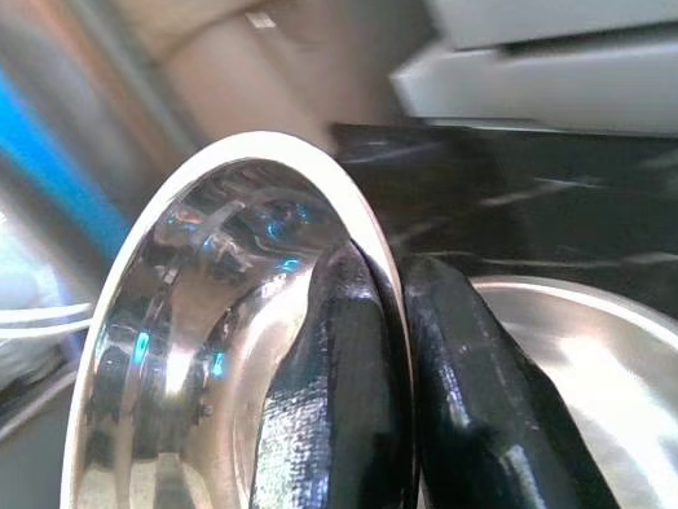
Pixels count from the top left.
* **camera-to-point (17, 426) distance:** 43.0 centimetres
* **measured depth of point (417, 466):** 7.0 centimetres
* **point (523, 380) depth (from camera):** 6.3 centimetres
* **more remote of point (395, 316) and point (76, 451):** Point (76, 451)
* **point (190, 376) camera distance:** 17.2 centimetres
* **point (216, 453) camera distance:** 16.5 centimetres
